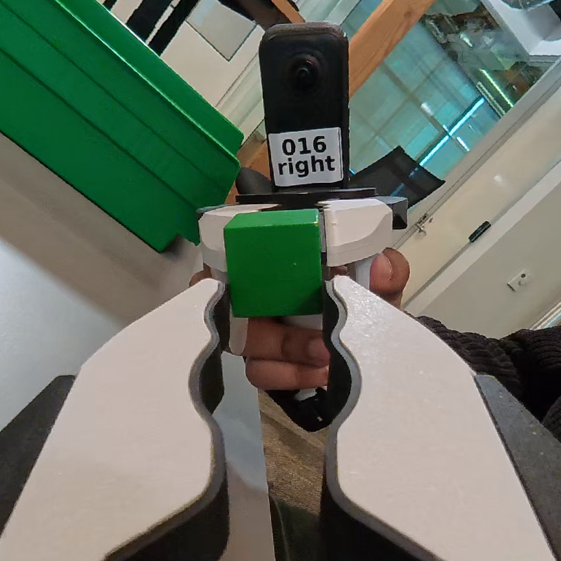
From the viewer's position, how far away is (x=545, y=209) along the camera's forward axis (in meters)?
3.031

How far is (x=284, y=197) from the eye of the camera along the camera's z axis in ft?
0.841

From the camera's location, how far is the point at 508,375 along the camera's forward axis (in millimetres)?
394

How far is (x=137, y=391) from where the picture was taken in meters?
0.089

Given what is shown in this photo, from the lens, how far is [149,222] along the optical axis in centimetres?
42.5

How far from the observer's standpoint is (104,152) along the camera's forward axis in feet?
1.315

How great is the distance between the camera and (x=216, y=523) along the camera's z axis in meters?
0.070

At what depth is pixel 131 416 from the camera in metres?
0.083

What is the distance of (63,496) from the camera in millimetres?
70
